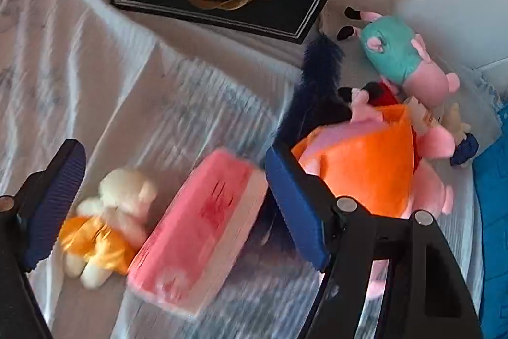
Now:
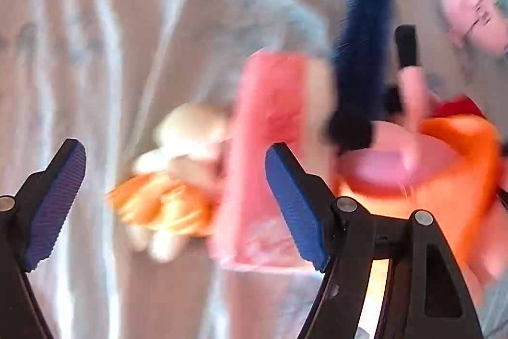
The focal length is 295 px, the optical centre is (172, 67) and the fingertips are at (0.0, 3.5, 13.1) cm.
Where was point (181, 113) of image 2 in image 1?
[120, 172]
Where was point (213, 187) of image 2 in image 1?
[134, 236]
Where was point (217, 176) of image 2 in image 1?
[137, 228]
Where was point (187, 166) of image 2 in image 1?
[117, 215]
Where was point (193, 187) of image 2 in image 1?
[118, 233]
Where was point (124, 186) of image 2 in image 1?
[68, 222]
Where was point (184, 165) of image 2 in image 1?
[115, 214]
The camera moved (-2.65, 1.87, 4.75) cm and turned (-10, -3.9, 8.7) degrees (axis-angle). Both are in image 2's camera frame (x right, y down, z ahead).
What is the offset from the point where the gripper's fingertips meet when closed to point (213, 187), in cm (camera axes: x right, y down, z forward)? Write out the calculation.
Same point in image 1: (134, 236)
Lens distortion: too large to triangulate
Depth by eye ≈ 17.6 cm
Right of the camera ≈ 2.7 cm
Down from the camera ≈ 7.6 cm
Offset = (right, down, depth) - fingertips = (2.7, 7.6, 17.6) - (0.0, 3.5, 13.1) = (2.7, 4.1, 4.5) cm
Would closing now pinch that exact spot? no
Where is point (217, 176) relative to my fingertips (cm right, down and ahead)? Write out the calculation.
Same point in image 1: (137, 228)
Lens distortion: too large to triangulate
Depth by eye ≈ 17.9 cm
Right of the camera ≈ 2.9 cm
Down from the camera ≈ 7.0 cm
Offset = (right, down, depth) - fingertips = (2.9, 7.0, 17.9) - (0.0, 3.5, 13.1) = (2.9, 3.5, 4.8) cm
Would closing now pinch that exact spot? no
